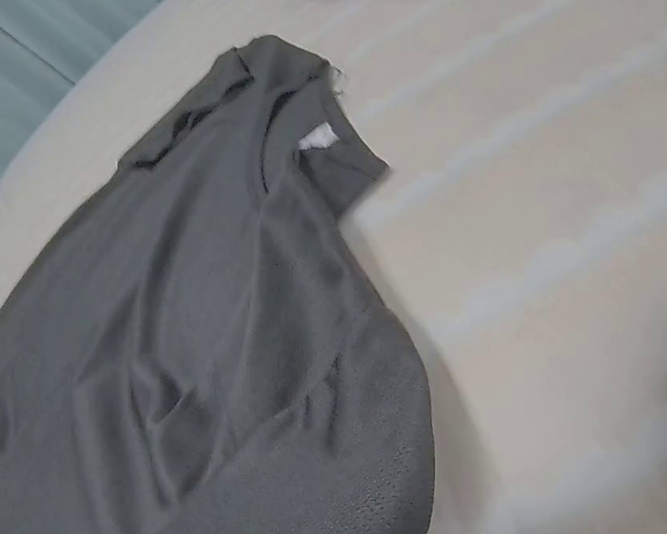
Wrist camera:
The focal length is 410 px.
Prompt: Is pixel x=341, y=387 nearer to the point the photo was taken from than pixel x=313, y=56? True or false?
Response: true

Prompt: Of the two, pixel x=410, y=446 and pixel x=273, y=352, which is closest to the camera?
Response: pixel x=410, y=446

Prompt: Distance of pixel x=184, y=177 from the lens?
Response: 319 mm

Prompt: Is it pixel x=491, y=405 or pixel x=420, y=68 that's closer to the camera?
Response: pixel x=491, y=405

